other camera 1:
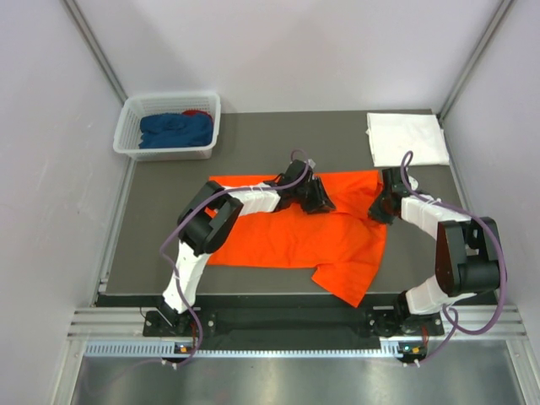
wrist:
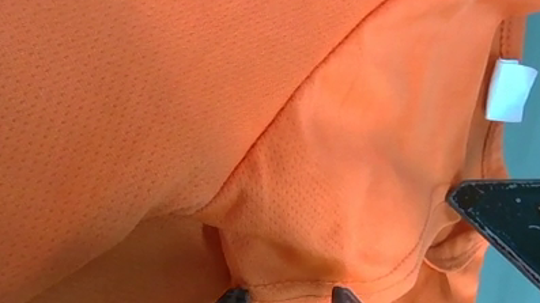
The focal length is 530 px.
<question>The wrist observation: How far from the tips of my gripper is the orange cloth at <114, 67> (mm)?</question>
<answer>79</answer>
